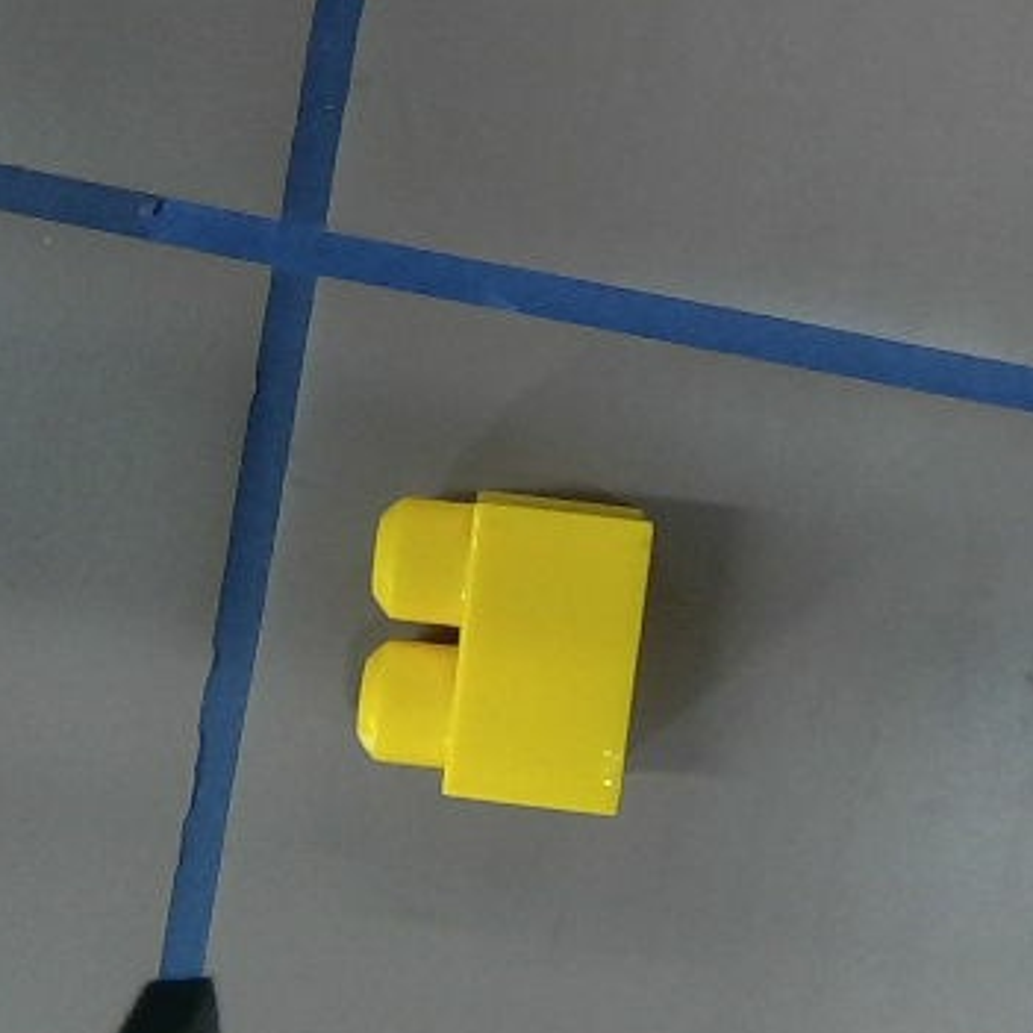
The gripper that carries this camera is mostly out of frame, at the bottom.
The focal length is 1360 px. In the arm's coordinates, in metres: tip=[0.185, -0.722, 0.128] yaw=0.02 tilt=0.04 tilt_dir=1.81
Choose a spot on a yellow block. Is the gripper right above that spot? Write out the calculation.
Yellow block: at (519, 704)
Going straight down, the gripper lands at: (607, 749)
Error right in the image: about -0.018 m
Error up in the image: about 0.010 m
Image right, in the arm's axes = (cos(yaw), sin(yaw)) = (cos(0.02), sin(0.02)) = (1.000, 0.020)
Image up, in the arm's axes = (-sin(yaw), cos(yaw)) = (-0.020, 1.000)
Move = error right * image right + error up * image up = -0.018 * (1.000, 0.020) + 0.010 * (-0.020, 1.000) = (-0.018, 0.010) m
Goal = tip + move = (0.185, -0.722) + (-0.018, 0.010) = (0.167, -0.712) m
Distance to move = sqrt((-0.018)^2 + 0.010^2) = 0.021 m
Lined up (within 0.02 m)? 0.021 >= 0.02, so no
